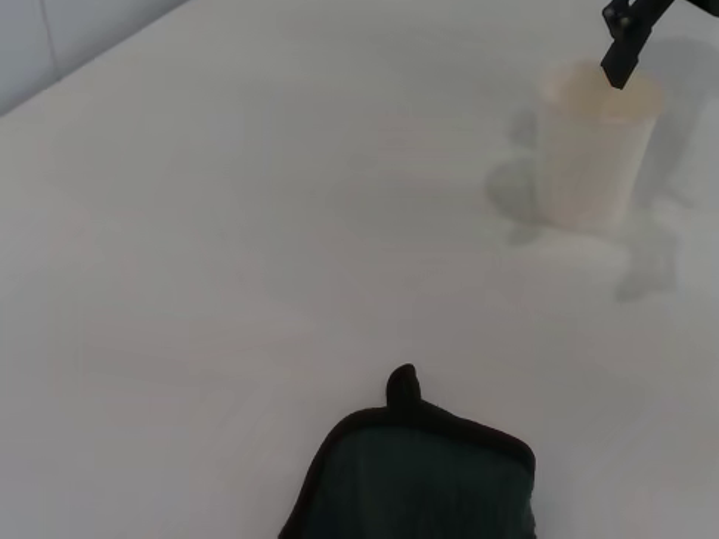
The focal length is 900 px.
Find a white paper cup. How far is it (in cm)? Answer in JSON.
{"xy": [595, 126], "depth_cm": 46.5}
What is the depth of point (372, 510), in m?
0.341
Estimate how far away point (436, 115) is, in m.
0.610
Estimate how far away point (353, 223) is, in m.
0.502
